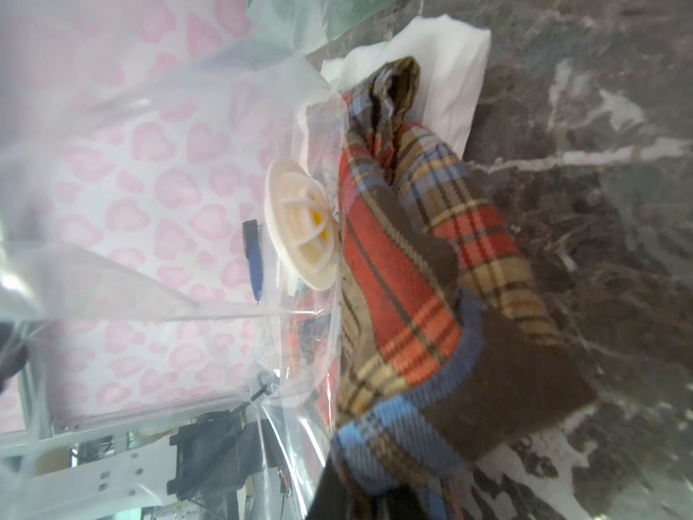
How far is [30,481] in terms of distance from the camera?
0.31m

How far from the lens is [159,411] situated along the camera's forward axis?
2.290 ft

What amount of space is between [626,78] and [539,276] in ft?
0.25

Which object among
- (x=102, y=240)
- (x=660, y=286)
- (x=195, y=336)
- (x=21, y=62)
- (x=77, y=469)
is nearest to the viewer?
(x=660, y=286)

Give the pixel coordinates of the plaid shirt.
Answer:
(399, 270)

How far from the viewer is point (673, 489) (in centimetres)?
9.1

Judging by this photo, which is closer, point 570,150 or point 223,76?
point 570,150

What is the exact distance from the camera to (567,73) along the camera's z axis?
0.12m

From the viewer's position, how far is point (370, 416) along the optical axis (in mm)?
66

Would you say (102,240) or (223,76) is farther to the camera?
(102,240)

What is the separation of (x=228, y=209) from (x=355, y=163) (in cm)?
52.7

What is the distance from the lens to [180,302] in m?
0.62

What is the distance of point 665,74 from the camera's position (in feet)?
0.31

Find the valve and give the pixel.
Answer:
[300,225]

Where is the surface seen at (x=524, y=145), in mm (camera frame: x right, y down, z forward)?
(87, -52, 137)

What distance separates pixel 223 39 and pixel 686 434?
61.8 centimetres

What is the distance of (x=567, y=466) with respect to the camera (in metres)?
0.12

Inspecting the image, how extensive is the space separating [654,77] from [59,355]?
84.7 centimetres

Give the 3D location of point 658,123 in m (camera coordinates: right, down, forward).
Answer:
(0.108, -0.044, 0.095)
